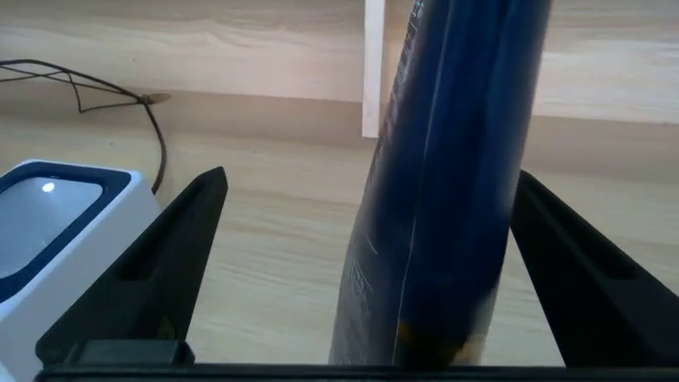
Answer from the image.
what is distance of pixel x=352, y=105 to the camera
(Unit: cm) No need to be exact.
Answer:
around 43 centimetres
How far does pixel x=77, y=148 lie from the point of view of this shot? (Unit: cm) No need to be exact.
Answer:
around 39 centimetres
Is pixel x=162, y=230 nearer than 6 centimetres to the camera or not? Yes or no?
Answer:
no
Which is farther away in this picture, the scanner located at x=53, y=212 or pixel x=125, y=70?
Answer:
pixel x=125, y=70
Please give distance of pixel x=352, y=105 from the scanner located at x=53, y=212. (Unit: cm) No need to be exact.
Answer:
around 33 centimetres
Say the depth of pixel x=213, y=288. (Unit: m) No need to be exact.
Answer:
around 0.22 metres
